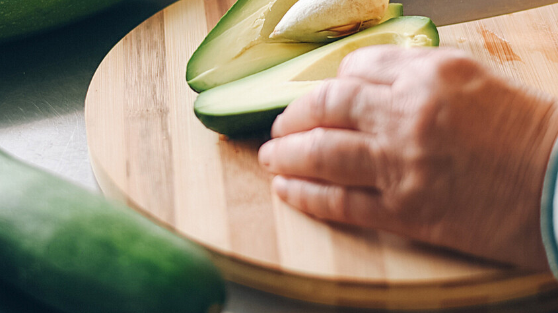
### quick q: pixel [391, 76] under 24 cm from the cam? (Y/N)
N.

### how about pixel [335, 112], is it farther than 70 cm from the camera
(Y/N)
N.

### which one is more distant pixel [505, 261] or the avocado at pixel [298, 78]
The avocado at pixel [298, 78].

### Depth of pixel [557, 41] from the viewer (centimetres)?
59.8 cm.

### How far is pixel [505, 261] to the avocado at pixel [298, 78] (centimetres)?
13.2 cm.

